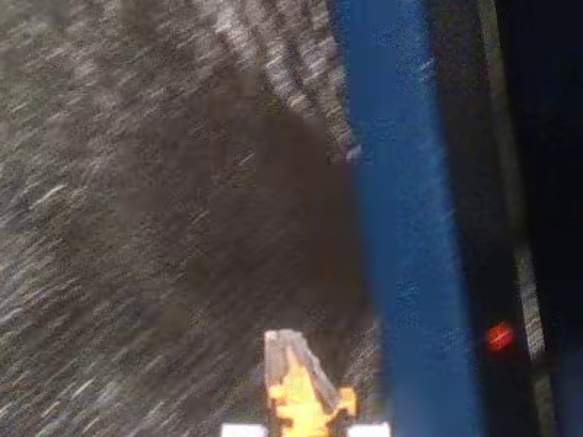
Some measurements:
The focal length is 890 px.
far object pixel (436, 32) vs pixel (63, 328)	Pixel (436, 32)
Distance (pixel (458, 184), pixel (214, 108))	5.5 inches
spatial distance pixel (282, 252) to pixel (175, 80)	2.9 inches
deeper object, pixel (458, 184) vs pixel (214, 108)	Pixel (458, 184)
